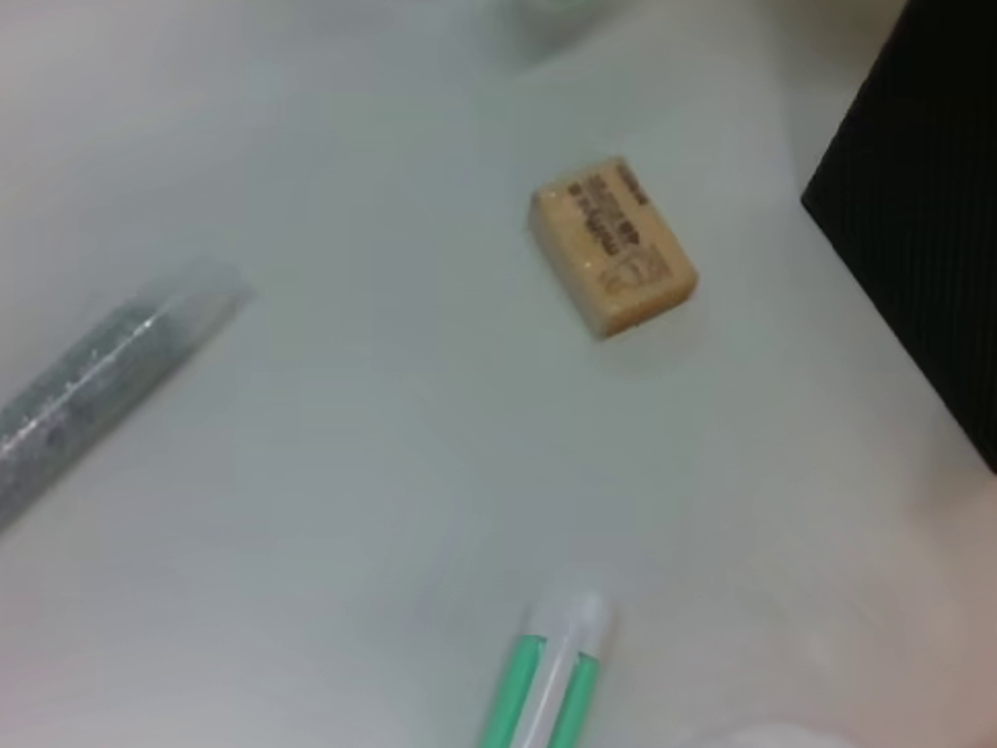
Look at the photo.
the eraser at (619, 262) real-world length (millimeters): 33
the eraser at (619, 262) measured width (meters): 0.024
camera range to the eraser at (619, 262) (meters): 0.245
